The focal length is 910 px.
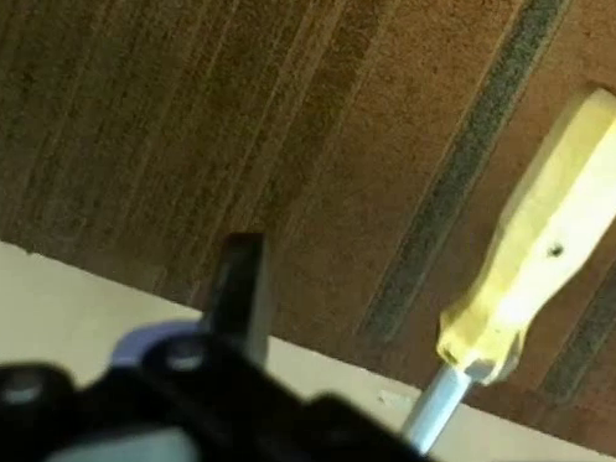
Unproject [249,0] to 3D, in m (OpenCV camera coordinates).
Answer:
(-0.073, -0.291, 1.129)

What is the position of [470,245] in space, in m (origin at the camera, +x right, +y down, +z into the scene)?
(0.235, 0.020, 1.314)

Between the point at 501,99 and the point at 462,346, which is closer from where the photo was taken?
the point at 462,346

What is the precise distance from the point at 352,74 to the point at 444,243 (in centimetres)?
29.1

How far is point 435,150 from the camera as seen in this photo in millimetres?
1242

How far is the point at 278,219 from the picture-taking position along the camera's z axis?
1.273m

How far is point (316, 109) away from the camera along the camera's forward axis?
120.1 cm

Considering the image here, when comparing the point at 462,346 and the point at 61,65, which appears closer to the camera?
the point at 462,346

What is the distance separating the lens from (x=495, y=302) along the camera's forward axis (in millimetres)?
353

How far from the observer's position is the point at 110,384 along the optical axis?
120 millimetres

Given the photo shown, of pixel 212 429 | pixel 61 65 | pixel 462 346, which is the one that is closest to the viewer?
pixel 212 429

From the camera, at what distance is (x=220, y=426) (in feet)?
0.333

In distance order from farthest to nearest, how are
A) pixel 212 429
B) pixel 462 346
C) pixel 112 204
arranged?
pixel 112 204, pixel 462 346, pixel 212 429

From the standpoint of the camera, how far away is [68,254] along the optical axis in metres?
1.275

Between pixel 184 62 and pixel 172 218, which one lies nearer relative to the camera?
pixel 184 62

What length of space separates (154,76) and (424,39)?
0.353m

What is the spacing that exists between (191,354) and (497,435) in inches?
24.77

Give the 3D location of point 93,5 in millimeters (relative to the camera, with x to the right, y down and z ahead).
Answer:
(-265, -280, 1118)

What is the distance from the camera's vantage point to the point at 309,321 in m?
1.355

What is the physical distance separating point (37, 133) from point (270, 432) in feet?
3.801

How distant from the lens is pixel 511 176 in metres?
1.268

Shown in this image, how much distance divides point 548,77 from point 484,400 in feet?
1.749

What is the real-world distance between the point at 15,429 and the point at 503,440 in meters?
0.644
